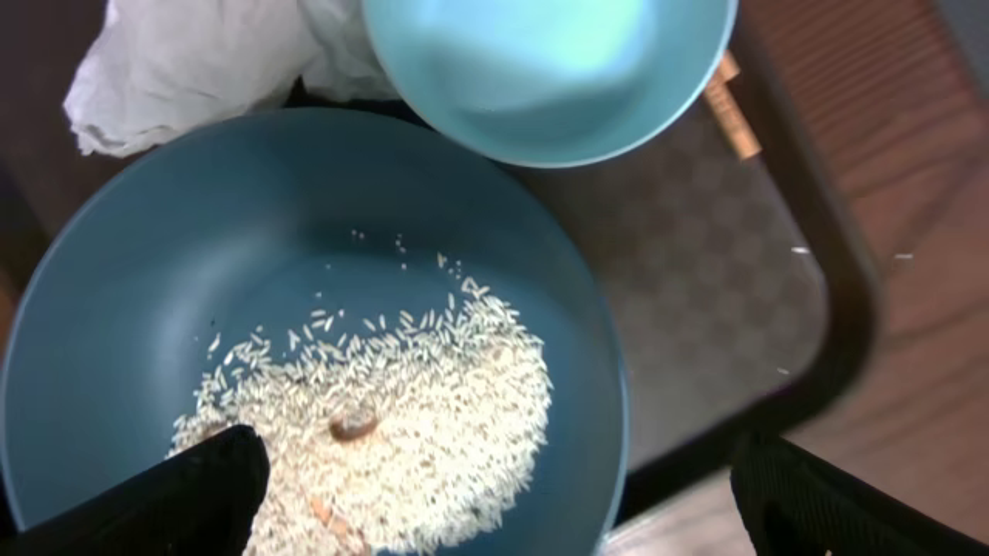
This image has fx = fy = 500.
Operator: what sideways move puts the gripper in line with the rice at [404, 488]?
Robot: left 38 mm
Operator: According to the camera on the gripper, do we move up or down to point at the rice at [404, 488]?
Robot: down
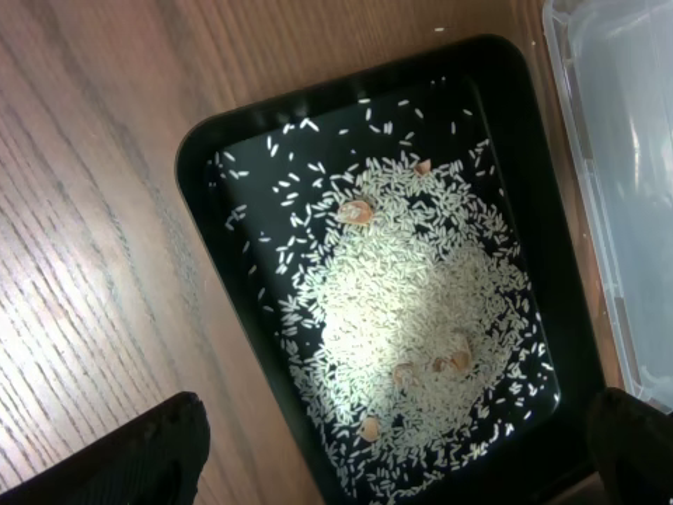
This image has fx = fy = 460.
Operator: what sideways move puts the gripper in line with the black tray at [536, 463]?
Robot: right 101 mm
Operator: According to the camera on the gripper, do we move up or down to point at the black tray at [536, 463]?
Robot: down
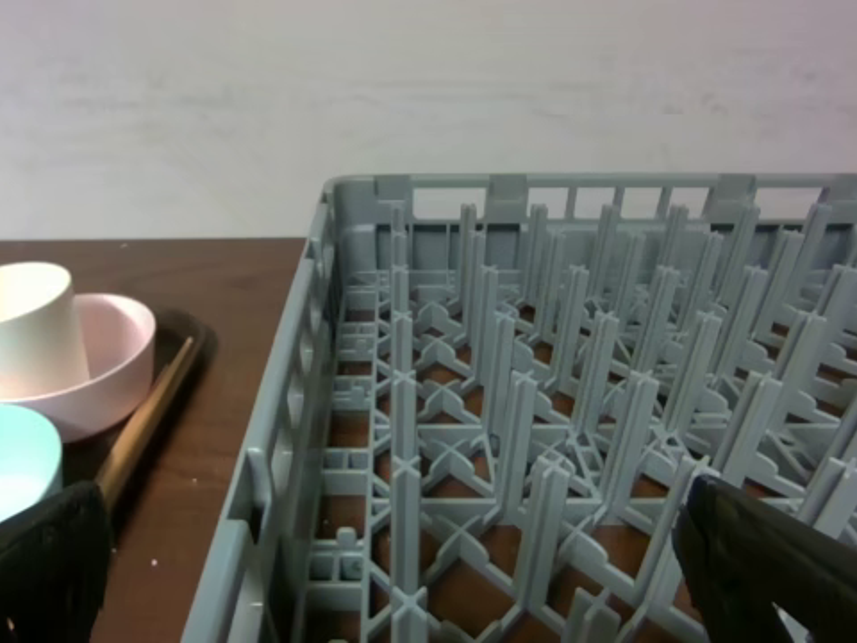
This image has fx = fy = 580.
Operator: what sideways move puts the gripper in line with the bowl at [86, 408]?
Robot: left 169 mm
